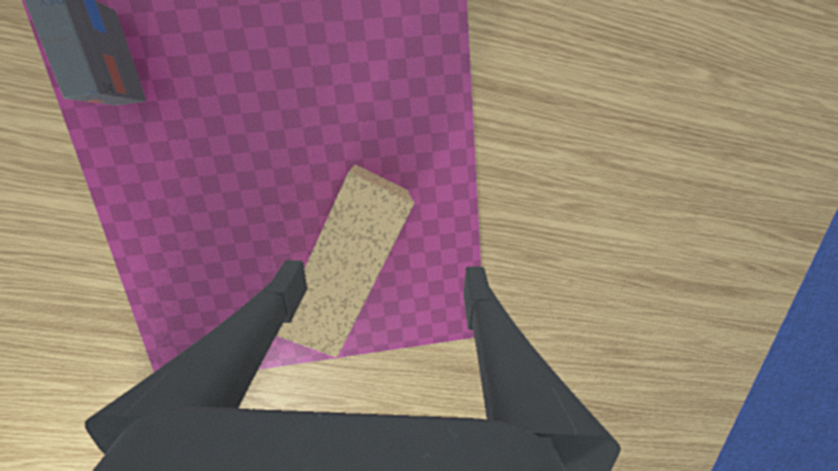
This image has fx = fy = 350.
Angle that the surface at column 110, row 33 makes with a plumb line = 0°
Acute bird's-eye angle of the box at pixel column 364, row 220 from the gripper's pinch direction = 65°
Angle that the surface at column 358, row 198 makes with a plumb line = 90°
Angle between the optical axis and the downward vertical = 16°
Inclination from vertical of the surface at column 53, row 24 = 90°
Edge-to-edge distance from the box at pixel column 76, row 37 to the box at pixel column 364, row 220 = 15.6cm
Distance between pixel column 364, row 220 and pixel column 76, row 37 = 20.0cm
